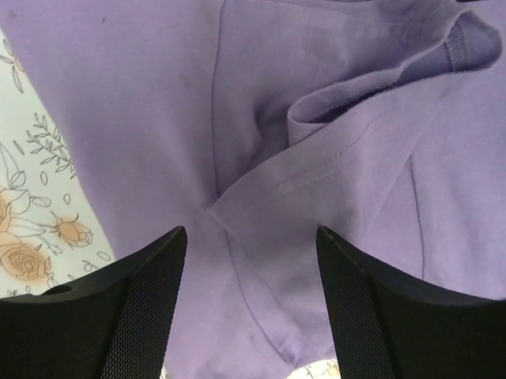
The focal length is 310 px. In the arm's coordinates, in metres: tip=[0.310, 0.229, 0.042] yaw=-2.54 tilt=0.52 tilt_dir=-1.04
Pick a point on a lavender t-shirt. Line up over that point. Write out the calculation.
Lavender t-shirt: at (248, 122)
Spot straight below the gripper: (249, 223)
Error right in the image ≈ 0.000 m
Error up in the image ≈ 0.049 m
Image right, in the arm's axes = (cos(yaw), sin(yaw)) = (cos(-2.54), sin(-2.54)) = (-0.824, -0.566)
Image up, in the arm's axes = (-sin(yaw), cos(yaw)) = (0.566, -0.824)
Move = error right × image right + error up × image up = 0.000 × (-0.824, -0.566) + 0.049 × (0.566, -0.824) = (0.028, -0.040) m
Target = tip + move = (0.310, 0.229) + (0.028, -0.040) = (0.338, 0.189) m
Length of the move = √(0.028² + (-0.040)²) = 0.049 m
Already lined up (within 0.02 m)? 0.049 ≥ 0.02, so no
